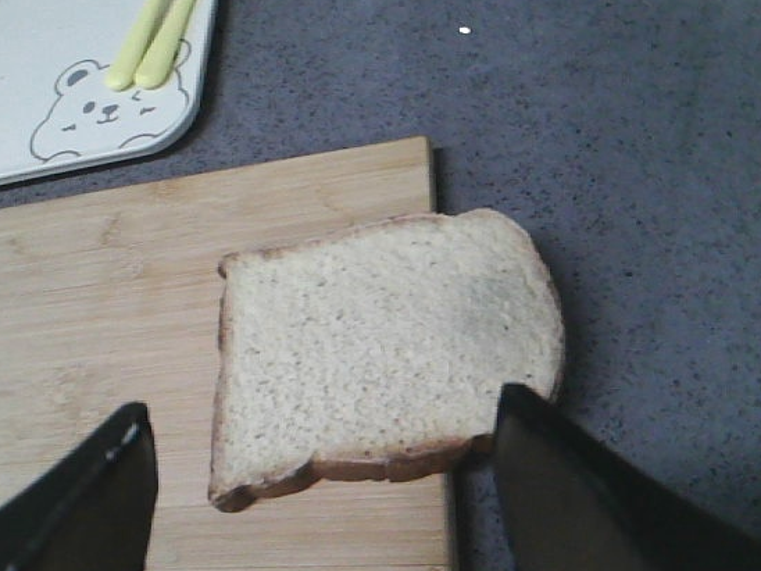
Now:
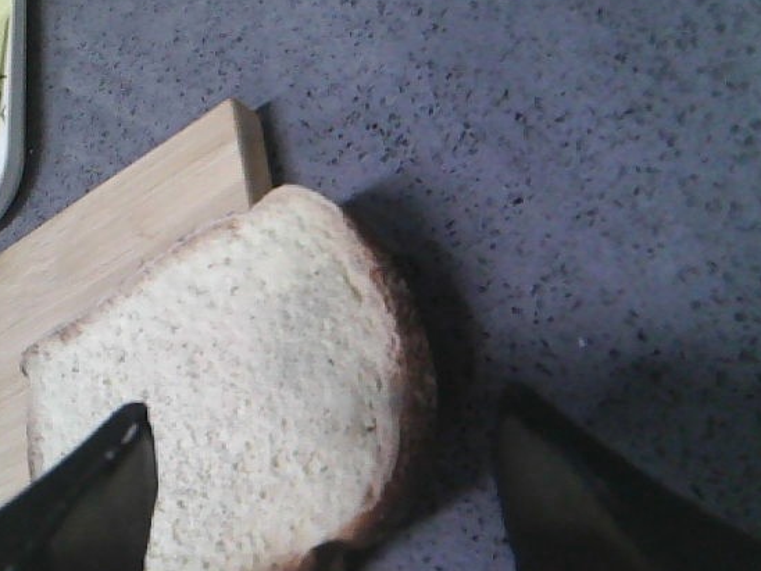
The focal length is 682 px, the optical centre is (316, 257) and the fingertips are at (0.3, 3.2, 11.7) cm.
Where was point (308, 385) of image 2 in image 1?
[486, 338]
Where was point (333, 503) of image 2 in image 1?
[494, 413]
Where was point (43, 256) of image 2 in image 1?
[224, 193]
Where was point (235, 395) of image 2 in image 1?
[422, 330]
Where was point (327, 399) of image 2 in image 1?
[500, 350]
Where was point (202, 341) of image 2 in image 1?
[399, 289]
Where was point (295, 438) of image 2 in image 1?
[470, 368]
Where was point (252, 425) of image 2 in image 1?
[434, 353]
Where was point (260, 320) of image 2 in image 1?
[452, 288]
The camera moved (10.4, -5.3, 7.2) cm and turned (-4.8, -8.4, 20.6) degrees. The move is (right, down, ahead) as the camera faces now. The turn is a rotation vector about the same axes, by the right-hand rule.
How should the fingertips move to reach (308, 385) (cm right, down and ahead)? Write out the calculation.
In image 1: (486, 338)
Lens distortion: small
Corrected for the turn = (486, 338) rotated by (4.8, 8.4, -20.6) degrees = (603, 198)
Disparity in x = 603 - 308 = 295 px
Pixels from centre = 603 - 316 = 287 px
Depth = (focal length · move right - pixels from centre · move ahead) / disparity = (682 · 10.4 - 287 · 7.2) / 295 = (7092.8 - 2066.4) / 295 = 5026.4 / 295 = 17.0 cm
Right of the camera = (x - centre x) · depth / focal length = (308 - 316) · 17.0 / 682 = -0.2 cm
Down from the camera = (y - centre y) · depth / focal length = (385 - 257) · 17.0 / 682 = 3.2 cm
Offset = (right, down, depth) - fingertips = (-0.2, 3.2, 17.0) - (0.3, 3.2, 11.7) = (-0.5, 0.0, 5.3) cm
Is that point where the fingertips would close? no
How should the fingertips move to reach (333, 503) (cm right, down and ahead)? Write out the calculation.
In image 1: (494, 413)
Lens distortion: small
Corrected for the turn = (494, 413) rotated by (4.8, 8.4, -20.6) degrees = (637, 268)
Disparity in x = 637 - 333 = 304 px
Pixels from centre = 637 - 316 = 321 px
Depth = (focal length · move right - pixels from centre · move ahead) / disparity = (682 · 10.4 - 321 · 7.2) / 304 = (7092.8 - 2311.2) / 304 = 4781.6 / 304 = 15.7 cm
Right of the camera = (x - centre x) · depth / focal length = (333 - 316) · 15.7 / 682 = 0.4 cm
Down from the camera = (y - centre y) · depth / focal length = (503 - 257) · 15.7 / 682 = 5.7 cm
Offset = (right, down, depth) - fingertips = (0.4, 5.7, 15.7) - (0.3, 3.2, 11.7) = (0.1, 2.5, 4.0) cm
Is that point where the fingertips would close? no
